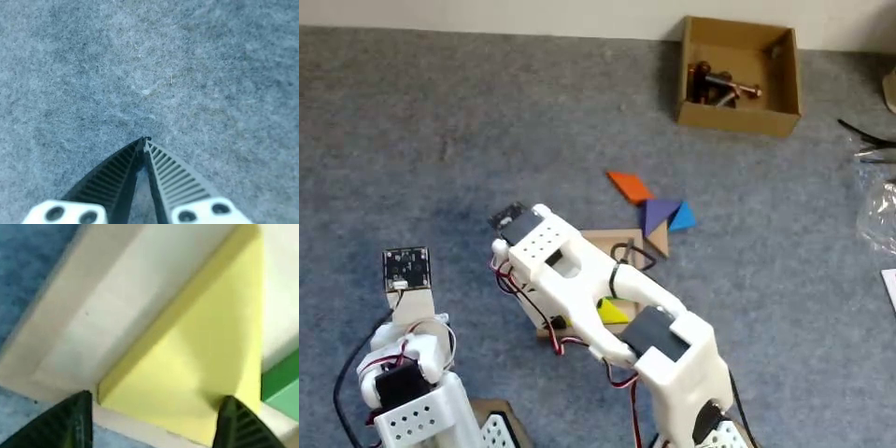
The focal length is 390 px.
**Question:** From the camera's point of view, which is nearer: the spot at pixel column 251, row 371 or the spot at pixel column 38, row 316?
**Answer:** The spot at pixel column 38, row 316

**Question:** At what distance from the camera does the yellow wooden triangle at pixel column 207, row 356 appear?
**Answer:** Approximately 4.5 inches

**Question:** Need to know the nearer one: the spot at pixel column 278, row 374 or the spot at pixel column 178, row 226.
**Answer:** The spot at pixel column 178, row 226

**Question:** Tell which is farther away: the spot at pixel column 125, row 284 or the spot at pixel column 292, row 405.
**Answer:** The spot at pixel column 292, row 405

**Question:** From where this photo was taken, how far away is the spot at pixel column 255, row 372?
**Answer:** Approximately 4.8 inches

